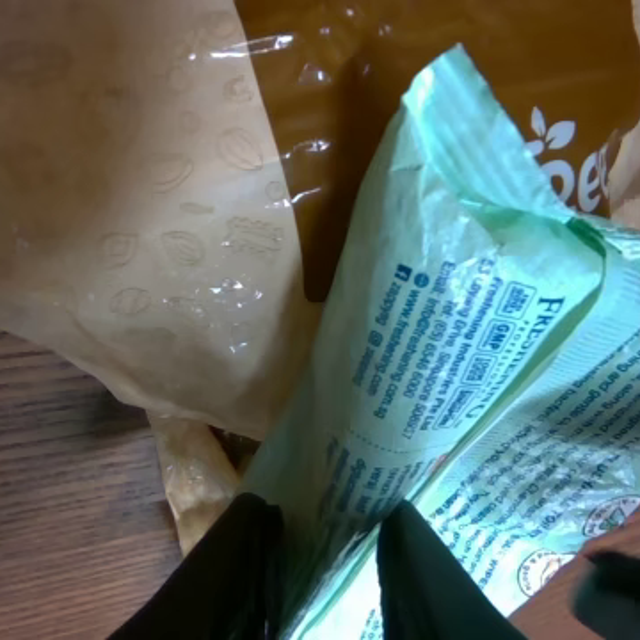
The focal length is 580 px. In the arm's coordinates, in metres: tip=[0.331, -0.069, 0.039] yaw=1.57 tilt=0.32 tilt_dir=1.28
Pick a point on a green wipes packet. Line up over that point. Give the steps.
Green wipes packet: at (537, 340)
Going straight down, the gripper lands at: (317, 525)
Offset right in the picture ≈ 0.026 m
Offset up in the picture ≈ 0.037 m
Picture right, in the arm's axes = (cos(yaw), sin(yaw)) = (cos(1.57), sin(1.57)) = (0.001, 1.000)
Picture up, in the arm's axes = (-sin(yaw), cos(yaw)) = (-1.000, 0.001)
Move = offset right × picture right + offset up × picture up = 0.026 × (0.001, 1.000) + 0.037 × (-1.000, 0.001) = (-0.037, 0.026) m
Target = tip + move = (0.331, -0.069) + (-0.037, 0.026) = (0.294, -0.043) m
Distance to move = √((-0.037)² + 0.026²) = 0.045 m
Lined up before the move (within 0.02 m)? 0.045 ≥ 0.02, so no
